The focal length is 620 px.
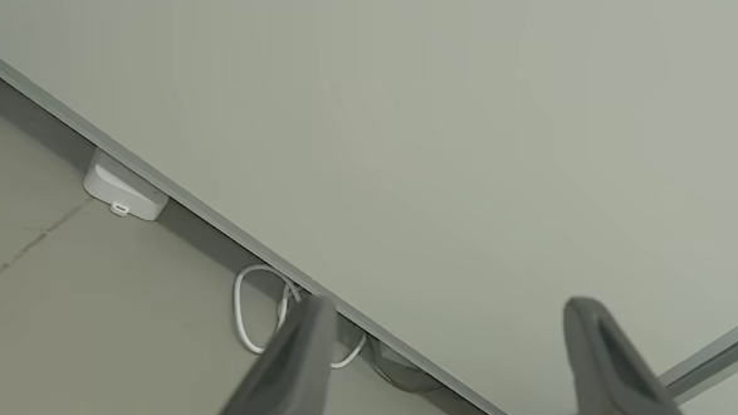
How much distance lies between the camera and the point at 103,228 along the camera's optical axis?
78.3 cm

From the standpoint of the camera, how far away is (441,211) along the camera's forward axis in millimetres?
755

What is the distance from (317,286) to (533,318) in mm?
296

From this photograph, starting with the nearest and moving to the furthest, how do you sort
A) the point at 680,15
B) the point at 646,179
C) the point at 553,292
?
the point at 680,15 → the point at 646,179 → the point at 553,292

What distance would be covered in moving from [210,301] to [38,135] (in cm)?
28.5

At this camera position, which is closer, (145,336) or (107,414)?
(107,414)

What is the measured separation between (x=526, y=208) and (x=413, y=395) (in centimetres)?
36.7

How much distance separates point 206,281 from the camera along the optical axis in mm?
828

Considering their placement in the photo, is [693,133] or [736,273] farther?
[736,273]

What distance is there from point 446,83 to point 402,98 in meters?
0.051

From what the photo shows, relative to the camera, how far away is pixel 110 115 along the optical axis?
0.765 m

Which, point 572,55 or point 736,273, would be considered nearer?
point 572,55

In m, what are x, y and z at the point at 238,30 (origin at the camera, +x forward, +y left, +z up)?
(0.693, 0.132, 0.183)

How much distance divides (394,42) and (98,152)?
1.309 feet

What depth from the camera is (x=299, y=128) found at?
0.734 m

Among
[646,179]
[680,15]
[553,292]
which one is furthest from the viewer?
[553,292]

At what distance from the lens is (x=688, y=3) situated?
595 mm

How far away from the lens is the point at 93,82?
2.456 feet

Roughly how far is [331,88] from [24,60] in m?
0.338

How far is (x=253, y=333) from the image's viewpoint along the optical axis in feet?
2.654

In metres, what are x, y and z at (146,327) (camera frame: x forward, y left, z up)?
(0.721, 0.244, -0.135)

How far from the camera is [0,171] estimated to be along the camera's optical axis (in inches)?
29.51

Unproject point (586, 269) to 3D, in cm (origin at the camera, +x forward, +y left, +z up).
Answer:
(76.1, -28.1, -7.9)
